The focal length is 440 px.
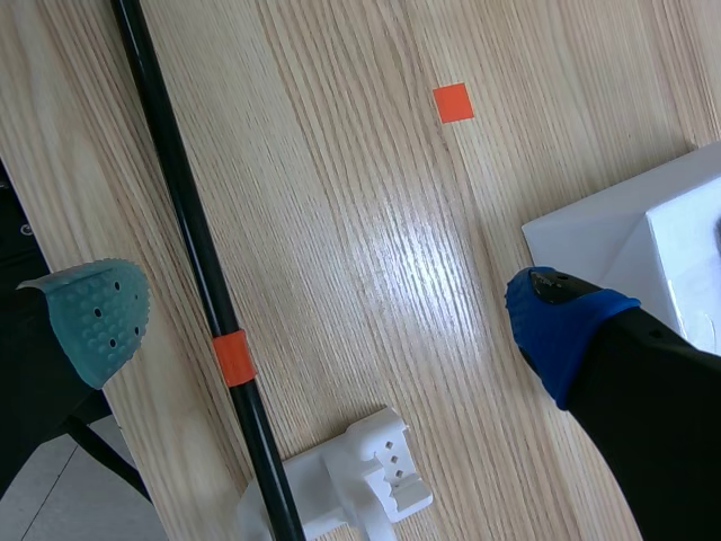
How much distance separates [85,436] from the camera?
33.9 cm

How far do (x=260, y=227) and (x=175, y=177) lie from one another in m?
0.043

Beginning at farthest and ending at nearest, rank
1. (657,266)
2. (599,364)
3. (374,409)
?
(374,409) → (657,266) → (599,364)

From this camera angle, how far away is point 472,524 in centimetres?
24.3

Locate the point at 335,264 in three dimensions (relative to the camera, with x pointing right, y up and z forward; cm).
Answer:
(-1.6, 0.2, 21.9)

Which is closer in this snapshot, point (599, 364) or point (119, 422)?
point (599, 364)

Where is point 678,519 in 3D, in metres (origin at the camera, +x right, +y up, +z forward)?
(0.045, -0.037, 0.063)

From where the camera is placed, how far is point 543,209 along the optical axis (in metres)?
0.253

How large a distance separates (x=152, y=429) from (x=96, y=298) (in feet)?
0.410

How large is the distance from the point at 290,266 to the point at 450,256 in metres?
0.085

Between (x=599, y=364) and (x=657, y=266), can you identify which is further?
(x=657, y=266)

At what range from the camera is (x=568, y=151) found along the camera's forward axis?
0.846 ft

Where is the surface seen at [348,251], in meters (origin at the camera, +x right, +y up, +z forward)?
(-0.010, 0.008, 0.221)

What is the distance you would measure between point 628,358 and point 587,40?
0.258m

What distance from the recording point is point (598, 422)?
0.082m

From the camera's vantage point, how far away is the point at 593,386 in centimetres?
8.3

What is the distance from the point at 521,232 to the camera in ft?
0.817

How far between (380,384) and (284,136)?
13.2cm

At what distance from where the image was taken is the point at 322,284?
21.7 centimetres

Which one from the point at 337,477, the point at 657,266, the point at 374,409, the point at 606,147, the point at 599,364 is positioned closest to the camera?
the point at 599,364

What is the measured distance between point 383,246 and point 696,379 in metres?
0.172

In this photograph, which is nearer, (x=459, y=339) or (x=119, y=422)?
(x=119, y=422)

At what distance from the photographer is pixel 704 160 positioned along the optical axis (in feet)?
0.760
